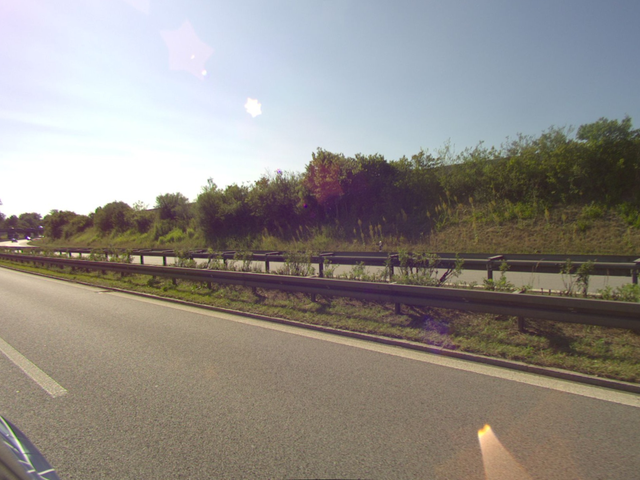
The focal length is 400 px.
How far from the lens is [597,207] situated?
20.5 meters

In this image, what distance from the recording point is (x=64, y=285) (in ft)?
52.0

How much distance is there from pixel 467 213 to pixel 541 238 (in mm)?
5880

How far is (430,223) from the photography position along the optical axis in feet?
87.8

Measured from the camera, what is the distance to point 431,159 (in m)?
30.5

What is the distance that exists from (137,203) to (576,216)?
2674 inches

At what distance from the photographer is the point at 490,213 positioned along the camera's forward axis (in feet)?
81.0

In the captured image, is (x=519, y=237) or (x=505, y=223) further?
(x=505, y=223)

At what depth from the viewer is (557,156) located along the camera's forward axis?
75.7ft

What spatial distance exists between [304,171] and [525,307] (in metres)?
31.1

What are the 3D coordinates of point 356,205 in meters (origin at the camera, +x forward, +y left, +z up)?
(31.92, -2.94, 2.75)

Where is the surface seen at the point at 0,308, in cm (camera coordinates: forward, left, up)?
(993, 777, -162)

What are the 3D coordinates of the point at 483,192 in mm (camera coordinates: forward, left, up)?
(26816, -11117, 3137)

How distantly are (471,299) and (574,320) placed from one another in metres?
1.29

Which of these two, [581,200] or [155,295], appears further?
[581,200]

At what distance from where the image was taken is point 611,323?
4.43 metres

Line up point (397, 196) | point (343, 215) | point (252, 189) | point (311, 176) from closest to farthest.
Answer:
point (397, 196), point (343, 215), point (311, 176), point (252, 189)

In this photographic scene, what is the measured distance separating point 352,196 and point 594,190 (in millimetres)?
16572

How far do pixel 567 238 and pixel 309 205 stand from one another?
21.0m

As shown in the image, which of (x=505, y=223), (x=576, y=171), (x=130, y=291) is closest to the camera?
(x=130, y=291)

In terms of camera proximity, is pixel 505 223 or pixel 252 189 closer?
pixel 505 223

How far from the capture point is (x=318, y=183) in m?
33.4

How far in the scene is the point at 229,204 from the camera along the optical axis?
144 feet
